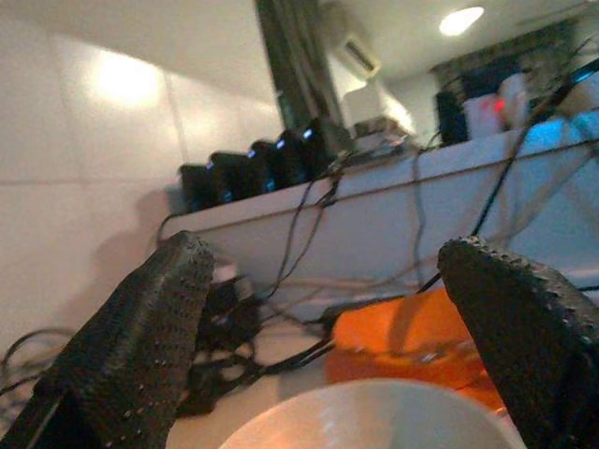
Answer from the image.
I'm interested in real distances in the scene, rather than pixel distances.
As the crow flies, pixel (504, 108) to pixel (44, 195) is seventy centimetres.
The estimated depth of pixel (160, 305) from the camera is seven centimetres.
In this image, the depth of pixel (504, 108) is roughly fifty-two centimetres.
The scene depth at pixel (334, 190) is fifty-seven centimetres.
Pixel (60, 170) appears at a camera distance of sixty-three centimetres.
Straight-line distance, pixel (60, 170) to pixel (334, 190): forty-six centimetres.
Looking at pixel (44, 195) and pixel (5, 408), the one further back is pixel (44, 195).
